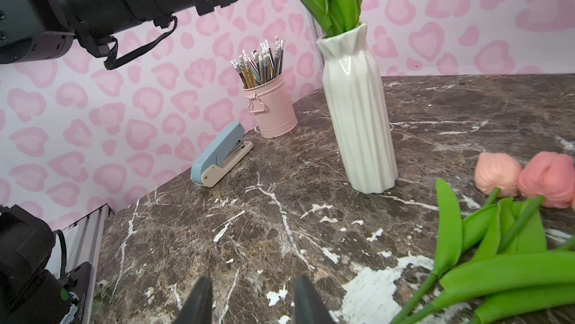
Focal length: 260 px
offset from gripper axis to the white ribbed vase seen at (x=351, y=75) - right: 9.9 cm, up: 3.0 cm
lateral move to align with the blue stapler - left: 5.2 cm
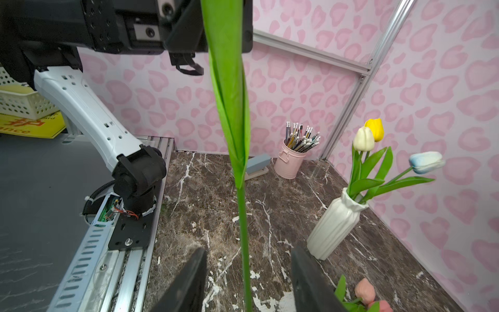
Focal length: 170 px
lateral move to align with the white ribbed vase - right: 18.8 cm
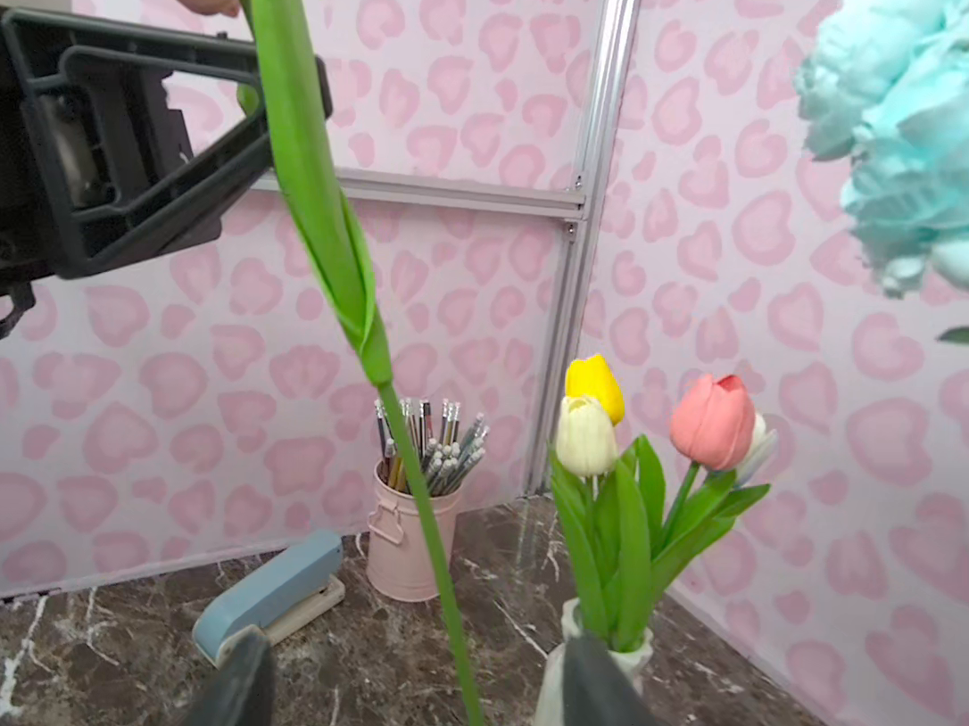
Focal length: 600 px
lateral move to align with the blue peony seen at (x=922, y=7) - right: 15.7 cm
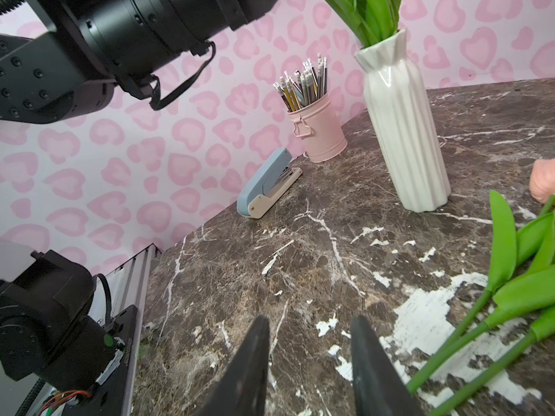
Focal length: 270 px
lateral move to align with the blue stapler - left: 6.7 cm
